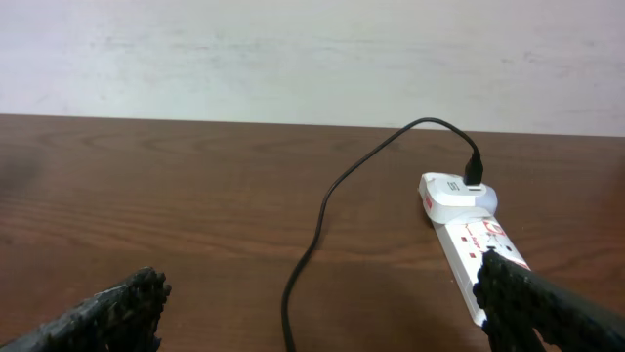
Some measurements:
Query: Find the left/right offset of the white adapter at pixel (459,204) relative to the tips of the gripper.
A: 6.0 in right
B: 6.0 in left
Result: A: 6.0 in right
Query: The white adapter: still ahead of the fingertips after they advance 17 in in the direction they face?
A: No
B: Yes
Result: A: No
